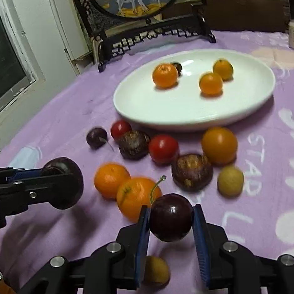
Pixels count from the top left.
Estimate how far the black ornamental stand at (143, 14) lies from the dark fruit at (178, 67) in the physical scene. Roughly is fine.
14 in

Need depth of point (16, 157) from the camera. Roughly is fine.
13 in

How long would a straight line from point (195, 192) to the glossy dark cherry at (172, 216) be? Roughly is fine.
3 in

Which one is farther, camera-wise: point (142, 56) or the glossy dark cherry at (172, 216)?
Point (142, 56)

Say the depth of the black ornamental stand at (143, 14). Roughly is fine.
21 in

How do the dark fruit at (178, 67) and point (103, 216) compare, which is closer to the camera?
Point (103, 216)

